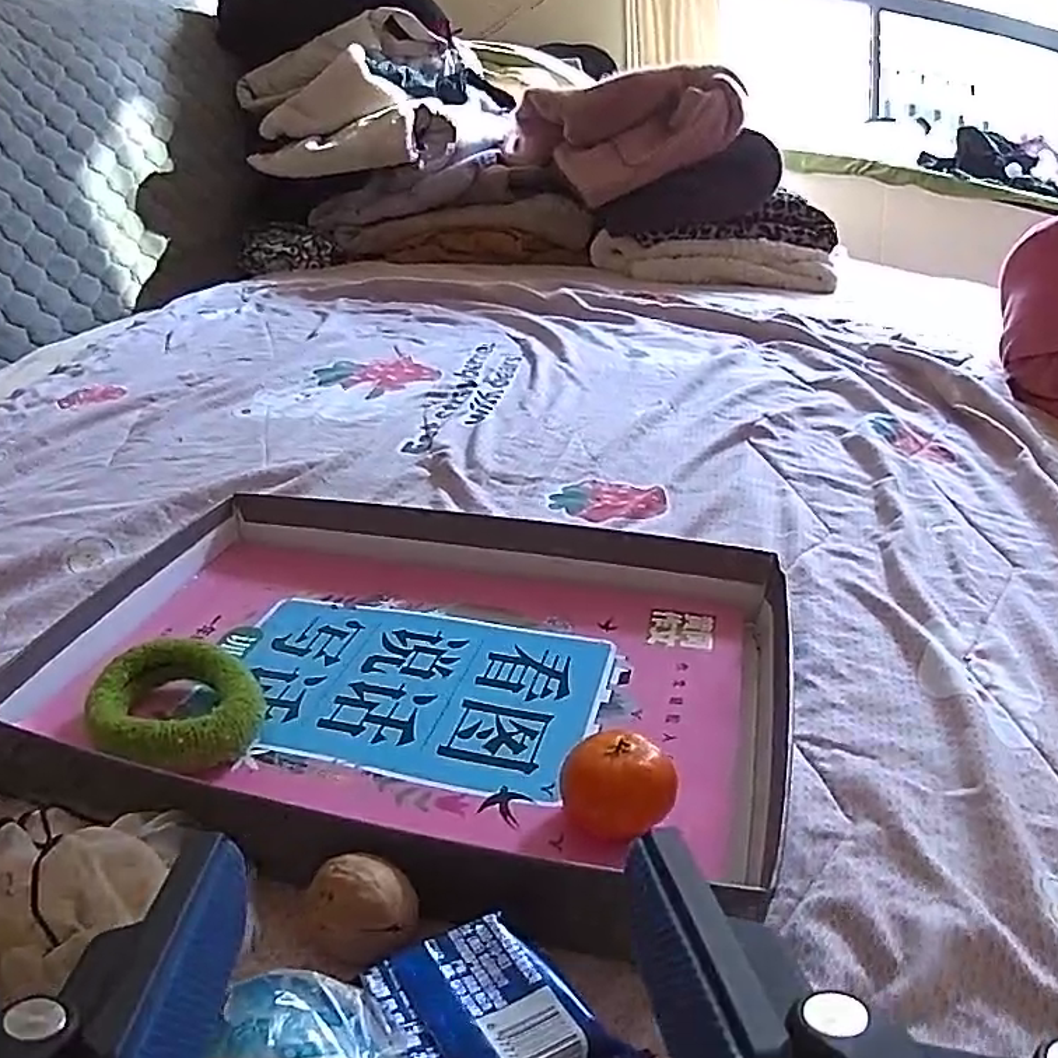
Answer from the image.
<question>If the beige pouch and the orange at (619, 784) swapped places, would the beige pouch end up farther left in the picture?</question>
<answer>no</answer>
<question>Suppose I flip the picture like a mirror. Where does the blue snack packet at (507, 1029) land relative to the beige pouch: right or left?</question>
<answer>left</answer>
<question>If only the left half of the picture were kept, would the walnut be cropped out?</question>
<answer>no</answer>
<question>In a selfie-style mirrored version of this photo, is the walnut on the left side?</question>
<answer>no</answer>
